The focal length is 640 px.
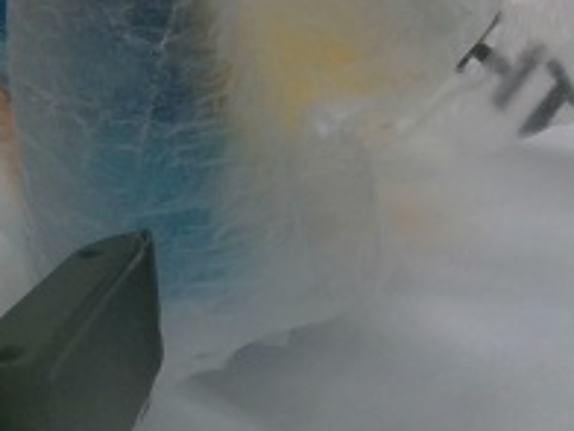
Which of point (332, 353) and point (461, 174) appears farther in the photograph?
point (461, 174)

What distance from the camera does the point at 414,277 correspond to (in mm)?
241

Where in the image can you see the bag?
[206,95]

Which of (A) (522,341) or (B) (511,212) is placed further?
(B) (511,212)

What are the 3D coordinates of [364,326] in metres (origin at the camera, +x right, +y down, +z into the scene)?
(0.028, 0.040, 0.227)

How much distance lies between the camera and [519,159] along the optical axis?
0.944 ft

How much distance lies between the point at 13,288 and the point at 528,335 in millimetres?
211

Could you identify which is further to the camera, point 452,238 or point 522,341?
point 452,238

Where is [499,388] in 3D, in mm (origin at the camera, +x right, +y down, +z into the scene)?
(67, 55, 195)

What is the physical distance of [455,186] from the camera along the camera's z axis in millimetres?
282

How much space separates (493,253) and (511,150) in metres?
0.073

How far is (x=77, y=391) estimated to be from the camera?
0.072 meters

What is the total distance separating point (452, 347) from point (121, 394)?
0.149 metres

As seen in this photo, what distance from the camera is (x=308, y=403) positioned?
0.205 m

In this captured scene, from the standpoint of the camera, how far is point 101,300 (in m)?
0.080

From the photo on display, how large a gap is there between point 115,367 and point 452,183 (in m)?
0.224

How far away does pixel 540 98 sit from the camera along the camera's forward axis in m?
0.187

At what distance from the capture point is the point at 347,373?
0.211 meters
